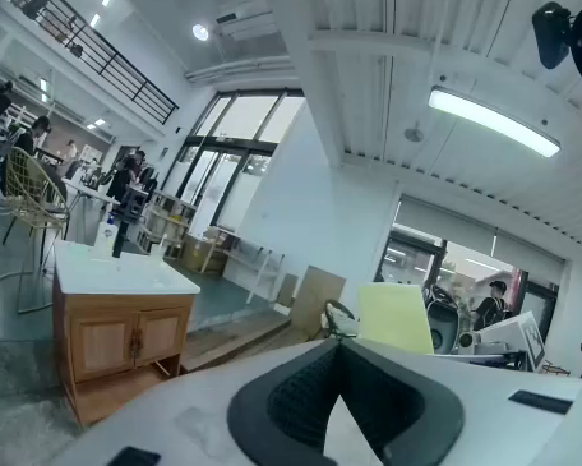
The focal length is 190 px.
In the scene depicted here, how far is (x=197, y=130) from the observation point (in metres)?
5.203

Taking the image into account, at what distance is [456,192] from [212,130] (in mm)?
5760

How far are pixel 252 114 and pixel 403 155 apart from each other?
154.54 inches

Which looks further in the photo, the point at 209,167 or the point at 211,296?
the point at 209,167

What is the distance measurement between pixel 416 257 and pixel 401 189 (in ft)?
3.608

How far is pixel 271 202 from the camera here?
3.359m

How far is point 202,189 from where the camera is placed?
451.2 cm

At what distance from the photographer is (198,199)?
14.695 feet

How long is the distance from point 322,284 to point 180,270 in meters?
2.037

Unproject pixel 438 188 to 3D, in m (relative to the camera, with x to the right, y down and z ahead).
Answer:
(2.214, -0.736, 2.378)

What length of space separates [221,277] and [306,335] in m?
1.601

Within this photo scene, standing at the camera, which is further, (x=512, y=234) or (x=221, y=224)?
(x=221, y=224)

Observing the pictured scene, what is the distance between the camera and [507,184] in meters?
1.525

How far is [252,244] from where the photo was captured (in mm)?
3115

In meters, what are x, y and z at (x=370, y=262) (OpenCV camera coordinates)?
(1.139, 0.423, 2.582)

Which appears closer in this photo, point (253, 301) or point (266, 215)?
point (253, 301)

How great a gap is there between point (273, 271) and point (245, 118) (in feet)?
13.292

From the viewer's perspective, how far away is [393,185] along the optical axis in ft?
8.867

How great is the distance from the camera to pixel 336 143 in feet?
8.567

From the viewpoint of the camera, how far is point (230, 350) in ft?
4.731

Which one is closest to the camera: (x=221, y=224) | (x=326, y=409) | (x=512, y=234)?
(x=326, y=409)

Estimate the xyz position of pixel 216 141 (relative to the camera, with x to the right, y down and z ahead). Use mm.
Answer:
(-1955, -2323, 4730)

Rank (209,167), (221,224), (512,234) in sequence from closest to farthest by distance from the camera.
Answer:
(512,234), (221,224), (209,167)
